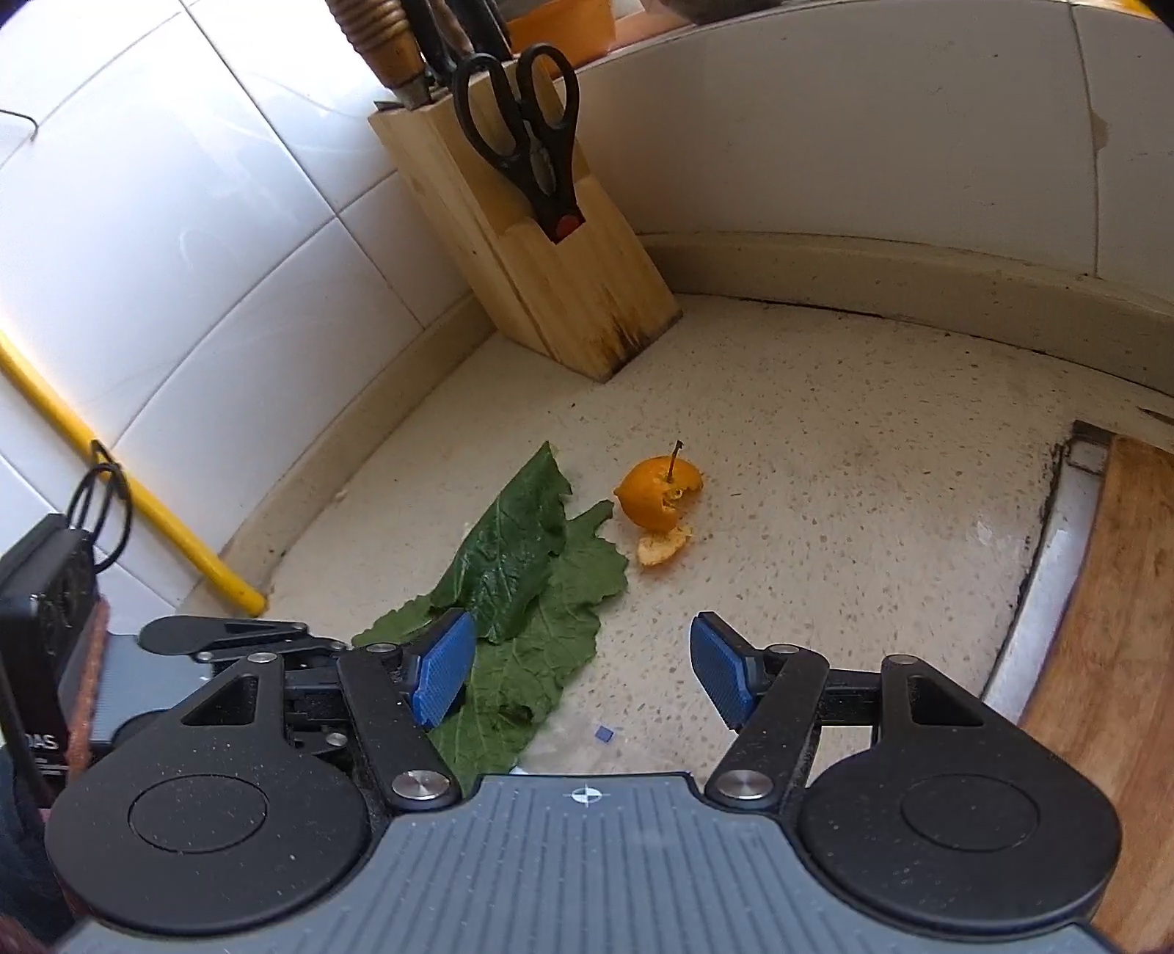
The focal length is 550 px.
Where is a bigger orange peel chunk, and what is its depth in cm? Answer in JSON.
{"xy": [650, 494], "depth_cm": 22.7}
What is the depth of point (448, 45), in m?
0.195
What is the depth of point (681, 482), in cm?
22.9
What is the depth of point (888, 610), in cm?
16.6
